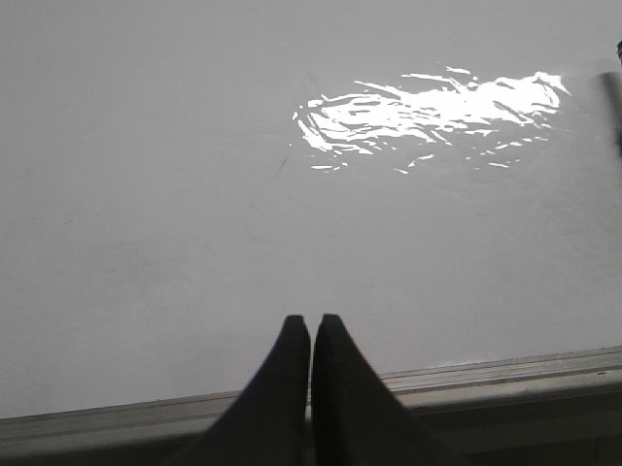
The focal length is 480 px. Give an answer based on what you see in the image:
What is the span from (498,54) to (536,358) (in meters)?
0.184

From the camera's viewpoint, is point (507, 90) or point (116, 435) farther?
point (507, 90)

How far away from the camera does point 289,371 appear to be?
0.085 meters

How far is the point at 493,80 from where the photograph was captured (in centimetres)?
30.0

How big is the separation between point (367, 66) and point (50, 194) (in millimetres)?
204

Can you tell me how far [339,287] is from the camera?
258 millimetres

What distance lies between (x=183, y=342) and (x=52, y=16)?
0.757 feet

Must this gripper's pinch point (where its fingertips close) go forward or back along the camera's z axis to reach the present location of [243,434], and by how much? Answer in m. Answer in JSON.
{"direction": "back", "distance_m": 0.049}

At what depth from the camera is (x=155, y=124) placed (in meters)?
0.290

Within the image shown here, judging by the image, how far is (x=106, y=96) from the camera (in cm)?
29.7

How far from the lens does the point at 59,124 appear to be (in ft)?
0.954

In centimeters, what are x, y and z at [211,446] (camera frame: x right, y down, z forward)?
(-1.3, 3.1, 6.4)

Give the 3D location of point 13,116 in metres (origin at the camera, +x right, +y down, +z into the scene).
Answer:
(-0.180, -0.059, 0.292)

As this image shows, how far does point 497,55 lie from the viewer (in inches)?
12.01

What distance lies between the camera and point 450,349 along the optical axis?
0.248 meters

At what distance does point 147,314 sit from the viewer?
9.97 inches

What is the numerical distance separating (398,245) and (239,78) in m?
0.142

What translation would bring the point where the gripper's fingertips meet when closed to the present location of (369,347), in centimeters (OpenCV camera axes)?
(3.0, 3.6, 13.2)

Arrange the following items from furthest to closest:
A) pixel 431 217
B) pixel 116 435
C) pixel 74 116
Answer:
pixel 74 116 → pixel 431 217 → pixel 116 435

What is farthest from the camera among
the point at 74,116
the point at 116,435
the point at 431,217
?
the point at 74,116

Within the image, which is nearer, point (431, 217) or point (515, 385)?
point (515, 385)

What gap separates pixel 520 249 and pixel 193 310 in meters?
0.180

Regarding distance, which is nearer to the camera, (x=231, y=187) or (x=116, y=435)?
(x=116, y=435)

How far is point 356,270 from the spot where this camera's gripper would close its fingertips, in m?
0.147

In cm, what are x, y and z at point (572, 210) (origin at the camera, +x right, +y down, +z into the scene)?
(14.7, -0.2, 27.2)

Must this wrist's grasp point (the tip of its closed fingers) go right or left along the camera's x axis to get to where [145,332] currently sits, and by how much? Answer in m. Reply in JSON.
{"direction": "left", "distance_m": 0.086}

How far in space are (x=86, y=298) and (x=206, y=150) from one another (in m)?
0.104
